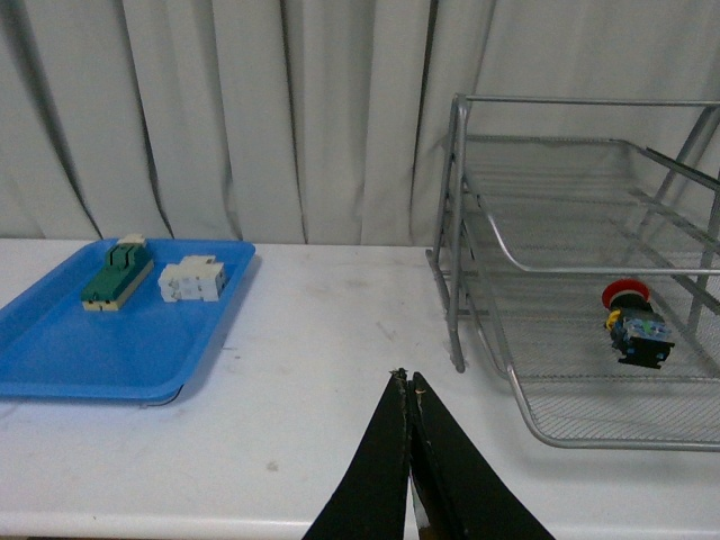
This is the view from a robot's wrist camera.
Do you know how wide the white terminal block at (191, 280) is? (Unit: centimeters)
8.3 centimeters
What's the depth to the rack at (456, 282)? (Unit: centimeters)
49.7 centimeters
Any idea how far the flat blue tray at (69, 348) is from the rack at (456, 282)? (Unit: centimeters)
44.6 centimeters
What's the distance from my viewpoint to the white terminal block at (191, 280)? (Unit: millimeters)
580 millimeters
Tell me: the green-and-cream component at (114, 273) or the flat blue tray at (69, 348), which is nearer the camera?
the flat blue tray
